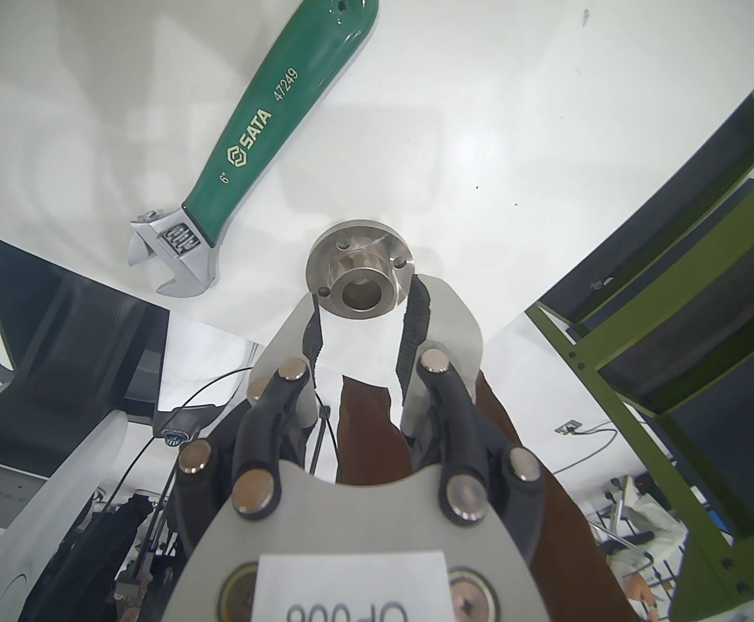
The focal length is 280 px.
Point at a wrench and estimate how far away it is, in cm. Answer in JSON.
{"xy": [258, 135], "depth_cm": 10.1}
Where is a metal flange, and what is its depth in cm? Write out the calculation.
Pixel: (359, 271)
Endpoints: (345, 318), (374, 221)
Apparent span = sqrt((374 - 345)^2 + (318 - 221)^2) = 101 px
Actual span ≈ 4.7 cm
Distance from the camera = focal length * actual span / apparent span = 280 * 4.7 / 101 = 13.0 cm
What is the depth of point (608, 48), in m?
0.094
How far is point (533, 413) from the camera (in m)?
1.386
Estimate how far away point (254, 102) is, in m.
0.095
